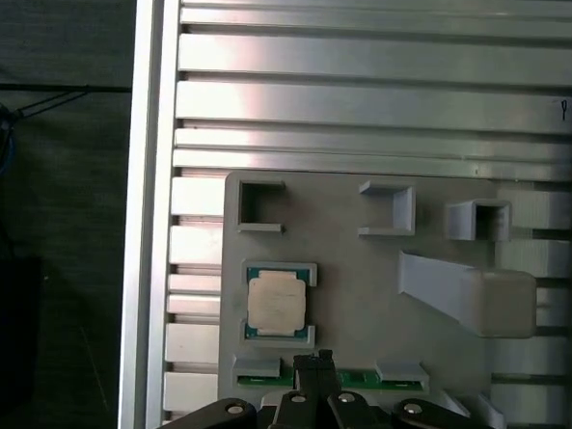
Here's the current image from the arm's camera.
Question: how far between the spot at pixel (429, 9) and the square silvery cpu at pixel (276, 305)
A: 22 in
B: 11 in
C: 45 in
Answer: B

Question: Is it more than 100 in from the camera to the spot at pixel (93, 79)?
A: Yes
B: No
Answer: B

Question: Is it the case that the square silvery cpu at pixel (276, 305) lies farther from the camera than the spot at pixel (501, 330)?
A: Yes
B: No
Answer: A

